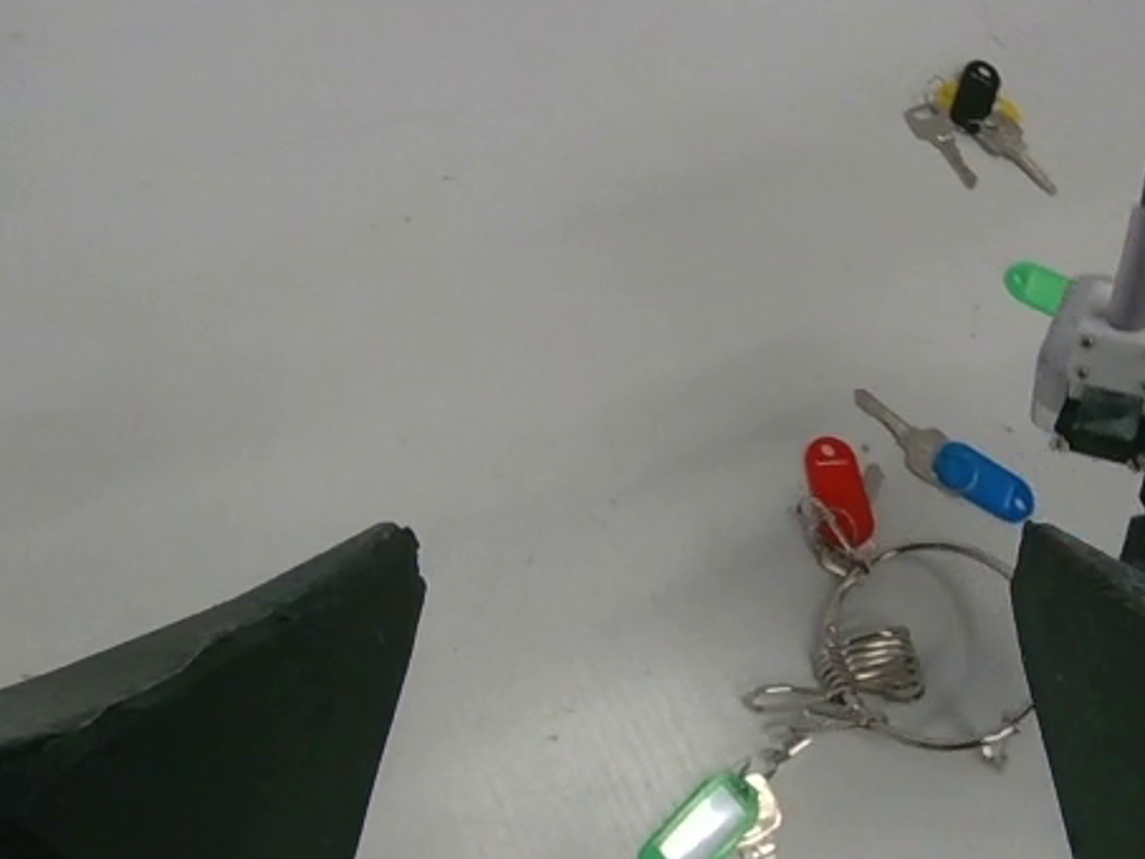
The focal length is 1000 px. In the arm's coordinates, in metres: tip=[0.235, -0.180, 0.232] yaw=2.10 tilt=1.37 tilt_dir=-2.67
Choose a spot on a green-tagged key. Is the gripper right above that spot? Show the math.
Green-tagged key: pixel (698, 840)
Spot straight below the gripper: (539, 758)
Offset right in the picture ≈ 0.055 m
Offset up in the picture ≈ -0.024 m
Picture right, in the arm's axes = (cos(yaw), sin(yaw)) = (cos(2.10), sin(2.10)) = (-0.505, 0.863)
Picture up, in the arm's axes = (-sin(yaw), cos(yaw)) = (-0.863, -0.505)
Move = offset right × picture right + offset up × picture up = 0.055 × (-0.505, 0.863) + (-0.024) × (-0.863, -0.505) = (-0.007, 0.060) m
Target = tip + move = (0.235, -0.180) + (-0.007, 0.060) = (0.228, -0.120) m
Length of the move = √((-0.007)² + 0.060²) = 0.060 m
Lined up (within 0.02 m)? 0.060 ≥ 0.02, so no
